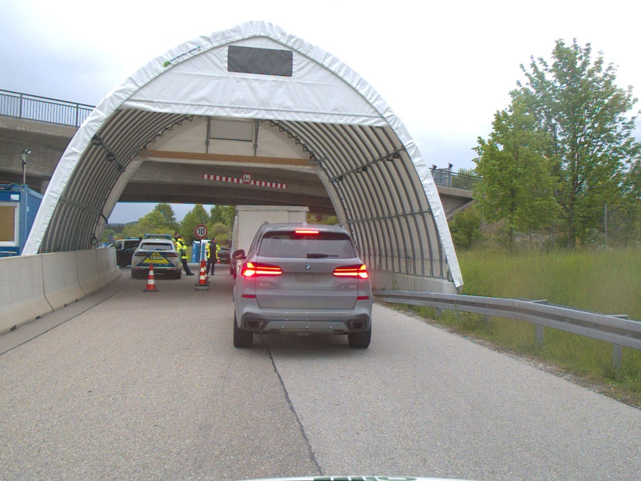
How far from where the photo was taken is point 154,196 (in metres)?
46.6

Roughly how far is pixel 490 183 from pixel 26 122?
2259 cm

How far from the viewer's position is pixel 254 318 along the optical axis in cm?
852

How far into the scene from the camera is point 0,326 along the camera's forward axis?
10.4 meters

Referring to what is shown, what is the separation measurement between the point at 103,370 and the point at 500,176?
2118 cm

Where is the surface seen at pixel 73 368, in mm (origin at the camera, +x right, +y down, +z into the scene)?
(-2904, 1440, 7666)

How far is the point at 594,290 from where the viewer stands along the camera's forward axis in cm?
1230

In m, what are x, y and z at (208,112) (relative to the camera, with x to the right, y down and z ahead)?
(-2.72, -2.97, 15.75)

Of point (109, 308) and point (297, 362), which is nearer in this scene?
point (297, 362)

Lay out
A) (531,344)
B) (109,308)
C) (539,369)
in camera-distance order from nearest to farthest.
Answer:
(539,369) → (531,344) → (109,308)

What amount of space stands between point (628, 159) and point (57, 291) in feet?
92.5

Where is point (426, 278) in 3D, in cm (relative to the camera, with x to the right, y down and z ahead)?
(304, 103, 1846)

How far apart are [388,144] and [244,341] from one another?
36.9 ft

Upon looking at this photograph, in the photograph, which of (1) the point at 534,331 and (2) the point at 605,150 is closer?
(1) the point at 534,331

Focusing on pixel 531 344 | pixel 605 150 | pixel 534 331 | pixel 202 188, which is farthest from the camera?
pixel 202 188

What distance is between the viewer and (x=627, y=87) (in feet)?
106

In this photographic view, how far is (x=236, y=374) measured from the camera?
24.8 ft

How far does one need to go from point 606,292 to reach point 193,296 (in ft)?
34.6

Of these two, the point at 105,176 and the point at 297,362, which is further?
the point at 105,176

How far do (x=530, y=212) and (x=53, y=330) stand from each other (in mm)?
20210

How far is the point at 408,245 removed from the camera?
2049 cm

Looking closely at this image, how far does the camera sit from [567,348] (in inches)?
361

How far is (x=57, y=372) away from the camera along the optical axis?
7498mm
